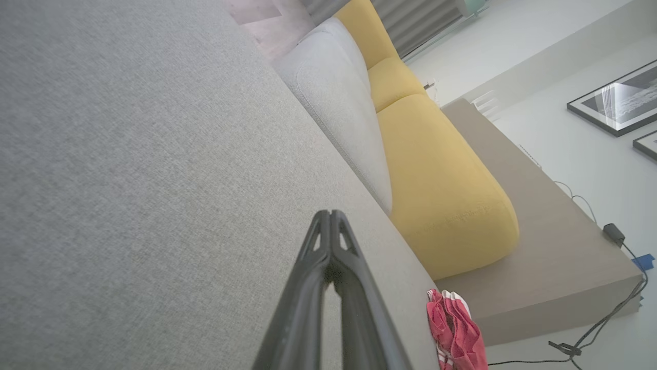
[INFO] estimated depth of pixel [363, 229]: 41.3 cm
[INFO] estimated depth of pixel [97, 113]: 15.4 cm
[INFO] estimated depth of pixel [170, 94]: 20.7 cm
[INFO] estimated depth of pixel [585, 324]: 77.0 cm
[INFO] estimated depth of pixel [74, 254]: 12.4 cm
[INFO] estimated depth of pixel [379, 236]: 46.1 cm
